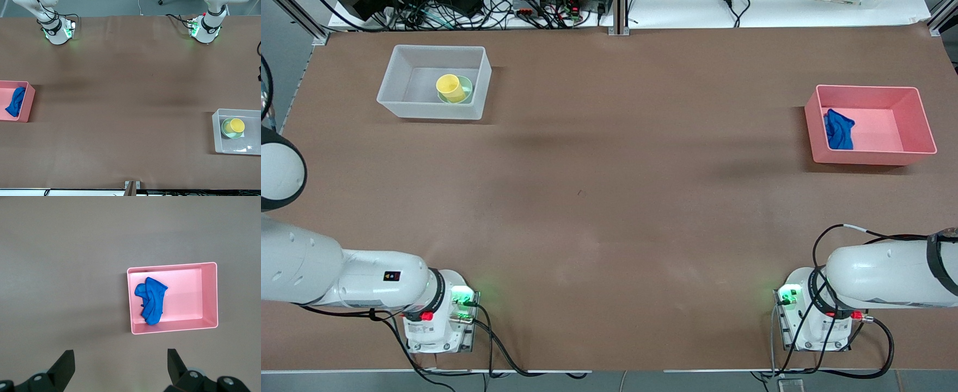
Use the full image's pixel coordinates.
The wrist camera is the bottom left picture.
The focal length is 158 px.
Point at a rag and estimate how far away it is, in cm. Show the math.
Pixel: (151, 300)
Opposite edges: (144, 320), (153, 279)
Apparent size = sqrt((153 - 144)^2 + (320 - 279)^2) = 42 px
Real size ≈ 17.3 cm
Distance from the camera = focal length * real size / apparent size = 158 * 17.3 / 42 = 65.1 cm
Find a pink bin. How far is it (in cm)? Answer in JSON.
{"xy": [187, 294], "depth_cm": 66.2}
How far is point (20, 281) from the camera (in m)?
0.638
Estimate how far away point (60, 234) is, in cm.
62.3
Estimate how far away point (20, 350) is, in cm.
66.8
